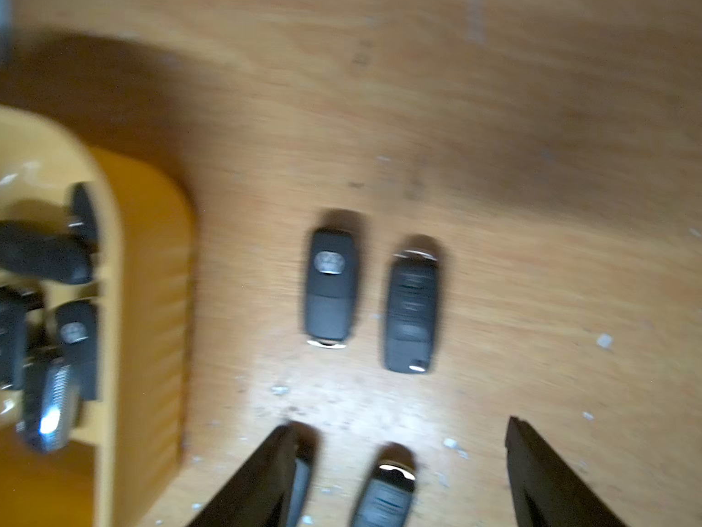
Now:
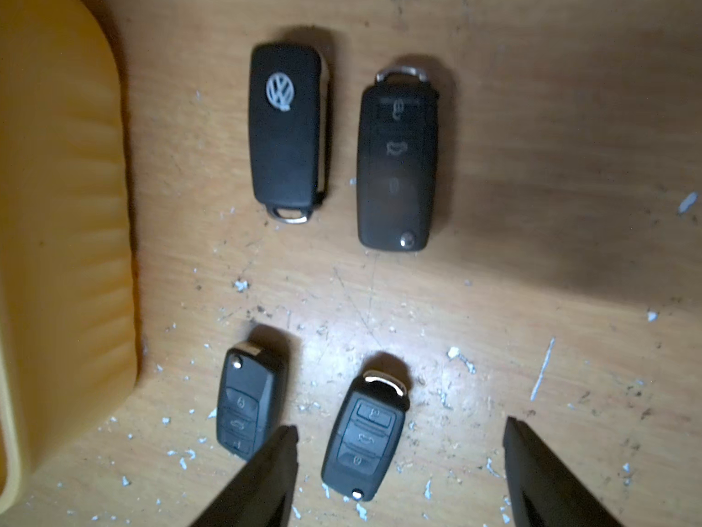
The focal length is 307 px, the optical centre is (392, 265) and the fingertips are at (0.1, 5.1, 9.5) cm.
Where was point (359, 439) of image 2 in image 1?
[377, 518]
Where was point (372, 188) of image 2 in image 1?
[394, 331]
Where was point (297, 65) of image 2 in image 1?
[343, 246]
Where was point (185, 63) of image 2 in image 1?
[248, 225]
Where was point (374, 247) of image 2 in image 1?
[394, 371]
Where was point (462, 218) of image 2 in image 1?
[455, 345]
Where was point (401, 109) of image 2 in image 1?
[416, 280]
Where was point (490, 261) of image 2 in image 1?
[476, 376]
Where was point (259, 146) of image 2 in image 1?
[311, 297]
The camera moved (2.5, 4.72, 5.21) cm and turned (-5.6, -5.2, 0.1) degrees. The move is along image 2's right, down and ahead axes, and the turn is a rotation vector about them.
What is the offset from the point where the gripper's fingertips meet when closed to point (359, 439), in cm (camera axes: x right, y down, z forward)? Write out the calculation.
Same point in image 1: (377, 518)
Lens distortion: small
Corrected for the turn = (377, 518) rotated by (5.6, 5.2, -0.1) degrees = (405, 471)
Disparity in x = 405 - 359 = 46 px
Pixels from centre = 405 - 392 = 13 px
Depth = (focal length * move right - pixels from centre * move ahead) / disparity = (307 * 2.5 - 13 * 5.21) / 46 = (767.5 - 67.73) / 46 = 699.77 / 46 = 15.2 cm
Right of the camera ~ -1.6 cm
Down from the camera ~ 8.1 cm
Offset = (right, down, depth) - fingertips = (-1.6, 8.1, 15.2) - (0.1, 5.1, 9.5) = (-1.7, 3.0, 5.7) cm
Between the fingers? no
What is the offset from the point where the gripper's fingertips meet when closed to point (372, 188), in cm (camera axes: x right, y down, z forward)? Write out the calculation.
Same point in image 1: (394, 331)
Lens distortion: small, but non-square pixels can throw off triangulation
Estimated depth ~ 12.5 cm
Right of the camera ~ -0.8 cm
Down from the camera ~ -2.9 cm
Offset = (right, down, depth) - fingertips = (-0.8, -2.9, 12.5) - (0.1, 5.1, 9.5) = (-0.9, -8.0, 3.0) cm
Between the fingers? no
